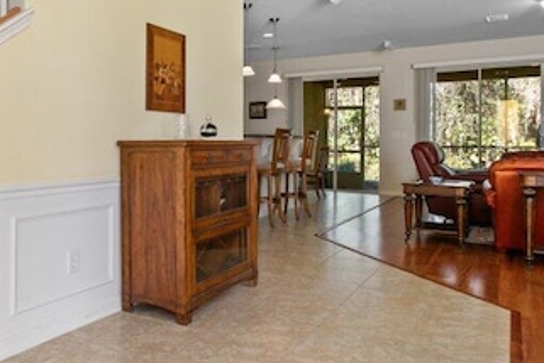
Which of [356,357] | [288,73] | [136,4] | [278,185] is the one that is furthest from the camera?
[288,73]

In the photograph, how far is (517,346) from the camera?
108 inches

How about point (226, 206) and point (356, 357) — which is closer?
point (356, 357)

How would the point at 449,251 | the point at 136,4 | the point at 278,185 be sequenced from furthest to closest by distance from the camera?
the point at 278,185 > the point at 449,251 > the point at 136,4

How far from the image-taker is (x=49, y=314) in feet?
7.75

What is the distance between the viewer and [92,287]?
264 cm

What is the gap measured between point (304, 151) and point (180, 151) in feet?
14.4

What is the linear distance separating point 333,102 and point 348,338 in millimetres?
8380

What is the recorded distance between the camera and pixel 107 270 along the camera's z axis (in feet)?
9.03

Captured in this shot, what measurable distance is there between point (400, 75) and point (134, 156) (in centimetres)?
744

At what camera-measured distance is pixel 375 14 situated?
6947mm

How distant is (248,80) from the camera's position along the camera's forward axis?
35.0 feet

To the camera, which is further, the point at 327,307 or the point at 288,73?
the point at 288,73

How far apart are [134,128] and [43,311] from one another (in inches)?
46.8

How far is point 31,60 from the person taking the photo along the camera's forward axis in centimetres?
218

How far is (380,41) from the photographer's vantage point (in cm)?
860

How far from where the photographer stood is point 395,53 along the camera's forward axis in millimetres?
9301

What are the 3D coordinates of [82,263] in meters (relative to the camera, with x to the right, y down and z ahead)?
(-1.03, 0.45, 2.57)

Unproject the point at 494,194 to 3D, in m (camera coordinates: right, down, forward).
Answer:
(1.88, 0.09, 4.83)

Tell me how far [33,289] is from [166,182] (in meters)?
0.88

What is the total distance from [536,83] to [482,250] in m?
4.98

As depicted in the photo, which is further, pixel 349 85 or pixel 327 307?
pixel 349 85

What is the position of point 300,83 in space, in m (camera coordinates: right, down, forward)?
(0.52, -1.99, 10.25)
